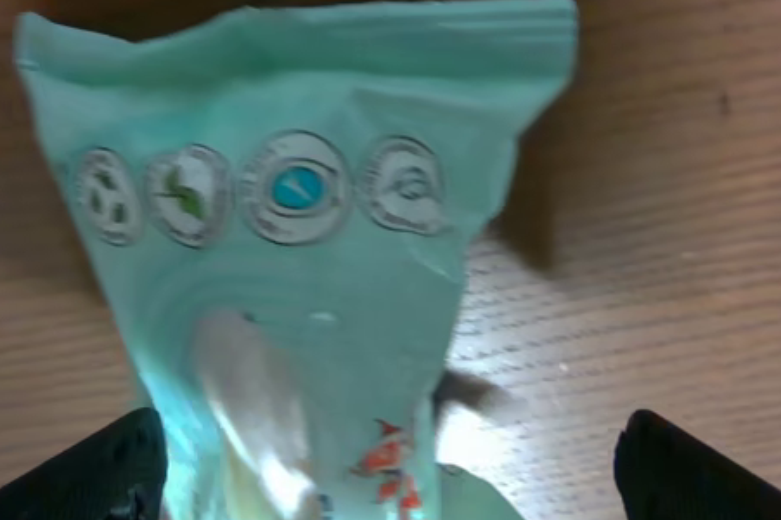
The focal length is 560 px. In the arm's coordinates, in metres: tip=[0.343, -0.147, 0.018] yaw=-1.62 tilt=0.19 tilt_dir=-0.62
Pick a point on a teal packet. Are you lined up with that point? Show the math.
Teal packet: at (279, 144)
Where the gripper would land: (384, 441)
Gap right in the picture ≈ -0.015 m
Gap up in the picture ≈ 0.051 m
Picture right, in the arm's axes = (cos(yaw), sin(yaw)) = (cos(-1.62), sin(-1.62)) = (-0.049, -0.999)
Picture up, in the arm's axes = (-sin(yaw), cos(yaw)) = (0.999, -0.049)
Move = gap right × picture right + gap up × picture up = -0.015 × (-0.049, -0.999) + 0.051 × (0.999, -0.049) = (0.052, 0.012) m
Goal = tip + move = (0.343, -0.147) + (0.052, 0.012) = (0.395, -0.135) m
Length of the move = √(0.052² + 0.012²) = 0.053 m
Lined up (within 0.02 m)? 0.053 ≥ 0.02, so no
